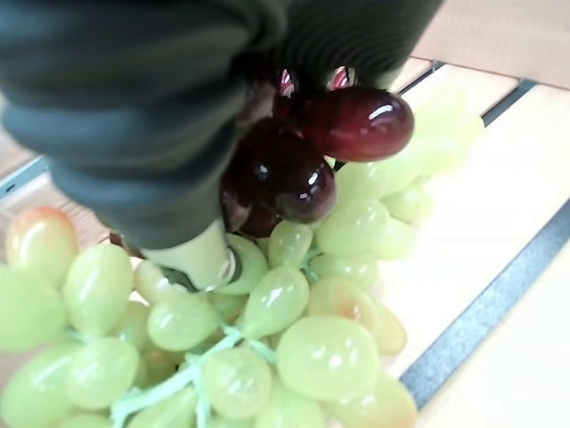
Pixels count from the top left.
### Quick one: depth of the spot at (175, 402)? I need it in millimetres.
About 93 mm

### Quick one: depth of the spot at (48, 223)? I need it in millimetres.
About 100 mm

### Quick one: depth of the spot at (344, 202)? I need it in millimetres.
About 128 mm

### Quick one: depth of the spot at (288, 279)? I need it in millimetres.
About 106 mm

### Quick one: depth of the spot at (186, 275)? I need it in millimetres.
About 81 mm

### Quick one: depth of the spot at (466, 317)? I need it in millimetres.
About 136 mm

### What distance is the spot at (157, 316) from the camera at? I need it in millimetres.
About 98 mm

